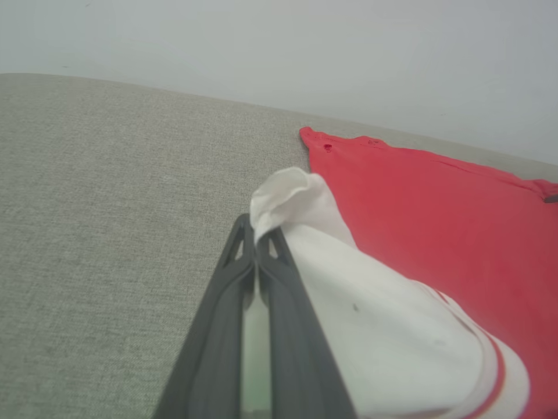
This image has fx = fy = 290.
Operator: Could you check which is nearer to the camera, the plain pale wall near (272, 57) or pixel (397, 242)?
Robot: Pixel (397, 242).
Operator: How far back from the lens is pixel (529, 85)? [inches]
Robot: Approximately 21.9 inches.
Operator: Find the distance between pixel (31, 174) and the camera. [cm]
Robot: Approximately 20.8 centimetres.
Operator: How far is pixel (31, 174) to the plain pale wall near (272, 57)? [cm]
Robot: Approximately 43.3 centimetres.
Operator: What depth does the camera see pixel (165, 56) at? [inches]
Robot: Approximately 19.8 inches.
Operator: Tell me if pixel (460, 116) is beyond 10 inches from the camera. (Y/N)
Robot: Y.
